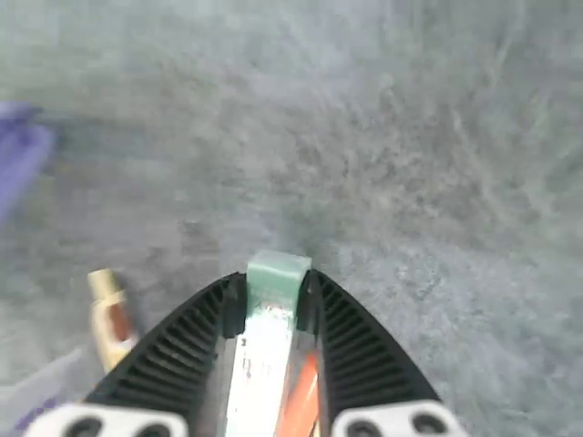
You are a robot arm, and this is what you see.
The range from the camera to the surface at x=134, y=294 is 164 mm.
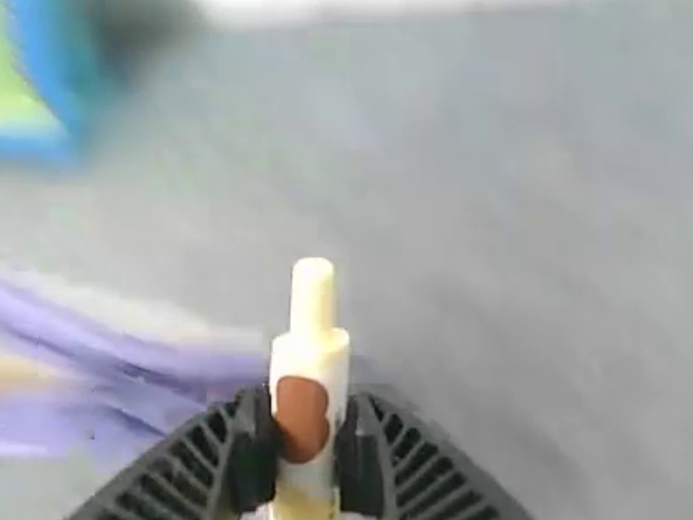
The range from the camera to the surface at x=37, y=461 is 376 mm.
